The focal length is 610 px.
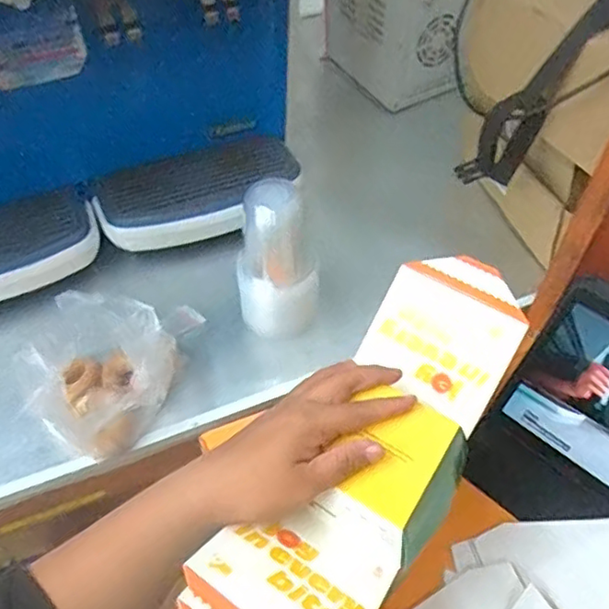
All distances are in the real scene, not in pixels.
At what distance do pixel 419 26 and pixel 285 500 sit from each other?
78.7 centimetres

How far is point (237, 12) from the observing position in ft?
2.25

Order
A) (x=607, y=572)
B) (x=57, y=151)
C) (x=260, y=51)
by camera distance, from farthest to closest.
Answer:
(x=57, y=151), (x=260, y=51), (x=607, y=572)

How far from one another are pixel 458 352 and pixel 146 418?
323 millimetres

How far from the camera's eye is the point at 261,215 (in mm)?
607

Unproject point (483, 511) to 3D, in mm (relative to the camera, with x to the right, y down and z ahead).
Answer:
(175, 202, 596)

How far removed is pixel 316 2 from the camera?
1.08 meters

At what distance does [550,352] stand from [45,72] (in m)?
0.60

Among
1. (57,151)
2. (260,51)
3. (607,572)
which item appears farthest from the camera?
(57,151)

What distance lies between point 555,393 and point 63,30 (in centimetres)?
60.0

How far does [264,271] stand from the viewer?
662 millimetres

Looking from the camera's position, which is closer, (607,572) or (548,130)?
(607,572)

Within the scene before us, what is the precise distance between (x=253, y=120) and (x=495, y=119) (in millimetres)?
318

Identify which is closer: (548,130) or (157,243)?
(548,130)

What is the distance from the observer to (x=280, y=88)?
31.04 inches

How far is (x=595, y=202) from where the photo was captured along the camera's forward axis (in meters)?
0.55

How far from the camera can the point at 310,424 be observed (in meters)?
0.41

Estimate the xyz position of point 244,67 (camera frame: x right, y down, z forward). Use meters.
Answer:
(-0.073, -0.287, 0.749)

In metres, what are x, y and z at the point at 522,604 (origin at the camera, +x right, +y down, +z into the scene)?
(0.178, 0.245, 0.497)

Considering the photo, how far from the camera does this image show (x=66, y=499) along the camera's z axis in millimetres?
653

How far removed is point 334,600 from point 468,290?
25.0cm

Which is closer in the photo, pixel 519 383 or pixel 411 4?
pixel 519 383

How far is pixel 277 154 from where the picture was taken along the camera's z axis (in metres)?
0.82
